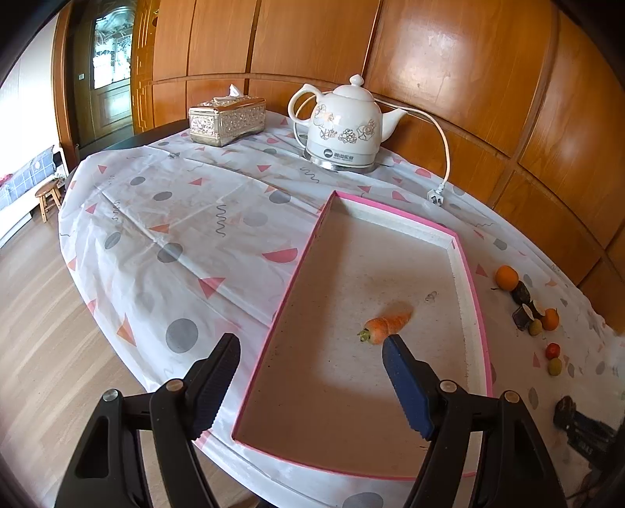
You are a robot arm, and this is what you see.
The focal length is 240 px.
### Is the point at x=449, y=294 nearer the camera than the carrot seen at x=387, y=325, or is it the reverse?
carrot seen at x=387, y=325

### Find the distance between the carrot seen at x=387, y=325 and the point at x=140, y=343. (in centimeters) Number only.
21.9

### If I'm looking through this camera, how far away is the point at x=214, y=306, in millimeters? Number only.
196

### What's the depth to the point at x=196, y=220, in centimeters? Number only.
27.4

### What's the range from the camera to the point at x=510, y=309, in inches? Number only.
10.3

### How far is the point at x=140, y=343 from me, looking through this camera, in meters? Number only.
0.173

